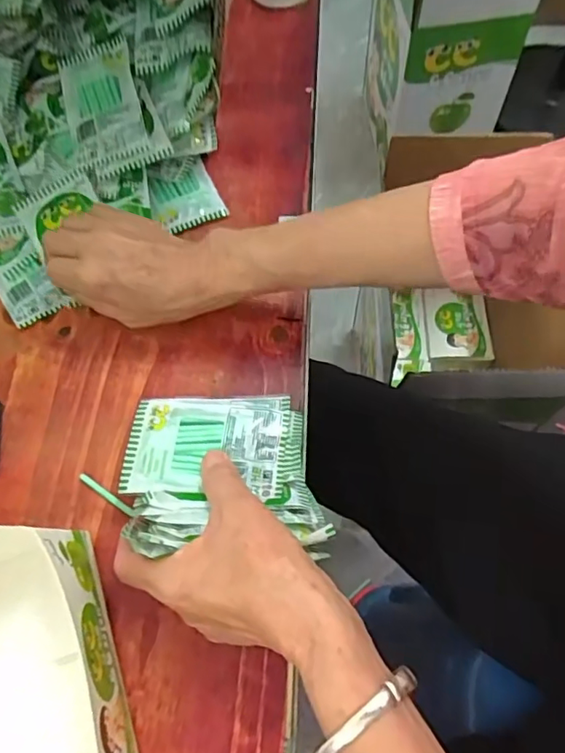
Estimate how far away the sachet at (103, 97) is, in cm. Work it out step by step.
Edge pixels: (90, 47), (118, 172)
Actual size ≈ 10.9 cm
Size in pixels = √((118 - 90)² + (172 - 47)²) = 128 px
Focal length ≈ 560 px
Distance from the camera = focal length × actual size / size in pixels = 560 × 10.9 / 128 = 47.7 cm
